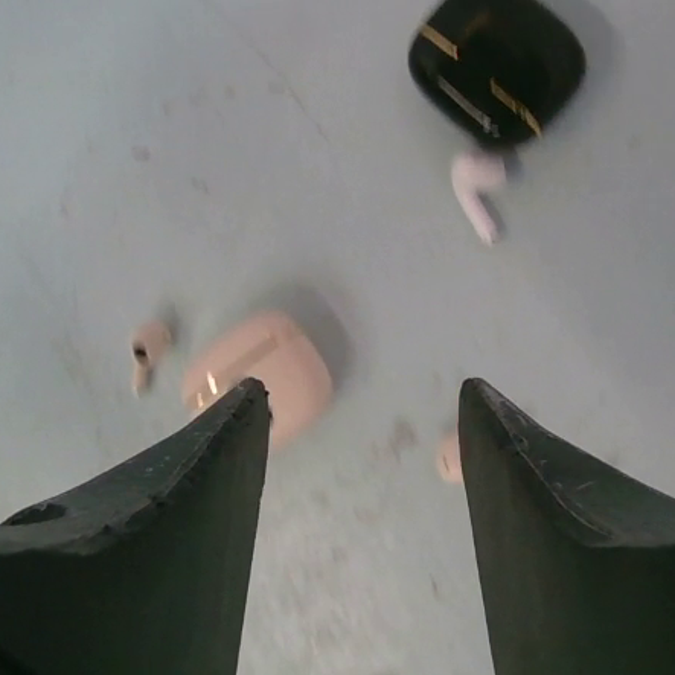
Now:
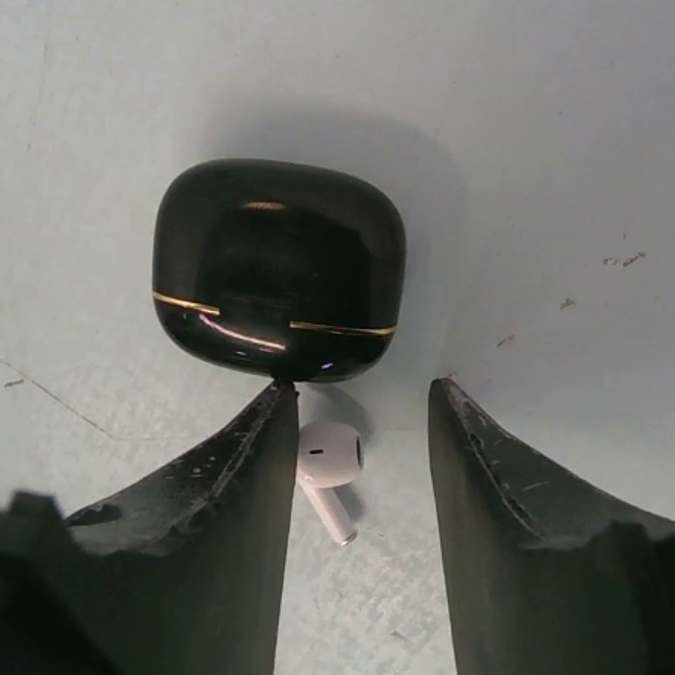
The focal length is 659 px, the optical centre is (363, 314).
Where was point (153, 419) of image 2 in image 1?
[366, 137]
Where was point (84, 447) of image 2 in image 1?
[307, 145]
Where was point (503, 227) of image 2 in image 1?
[658, 67]
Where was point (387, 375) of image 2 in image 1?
[544, 146]
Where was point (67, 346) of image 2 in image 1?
[328, 71]
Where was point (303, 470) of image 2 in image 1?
[465, 187]
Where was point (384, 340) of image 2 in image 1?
[564, 97]
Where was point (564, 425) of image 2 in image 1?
[652, 212]
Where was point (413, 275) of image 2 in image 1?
[587, 82]
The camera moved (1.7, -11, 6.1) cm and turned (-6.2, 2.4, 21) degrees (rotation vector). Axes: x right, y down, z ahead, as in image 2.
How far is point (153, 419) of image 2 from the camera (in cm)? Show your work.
In image 1: (366, 137)
Lens distortion: small
With the camera's turn undone = (366, 137) rotated by (6.2, -2.4, -21) degrees = (259, 75)
Parallax in y = 75 − 419 = -344 px
Pixels from centre = 75 − 314 = -239 px
Depth = (focal length × move down − pixels from centre × move ahead) ÷ parallax = (659 × (-11) − (-239) × 6.1) ÷ (-344) = (-7249 − (-1457.9)) ÷ (-344) = -5791.1 ÷ (-344) = 16.8 cm
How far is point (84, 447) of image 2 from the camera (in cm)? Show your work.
In image 1: (307, 145)
Lens distortion: small
With the camera's turn undone = (307, 145) rotated by (6.2, -2.4, -21) degrees = (205, 105)
Parallax in y = 105 − 447 = -342 px
Pixels from centre = 105 − 314 = -209 px
Depth = (focal length × move down − pixels from centre × move ahead) ÷ parallax = (659 × (-11) − (-209) × 6.1) ÷ (-342) = (-7249 − (-1274.9)) ÷ (-342) = -5974.1 ÷ (-342) = 17.5 cm
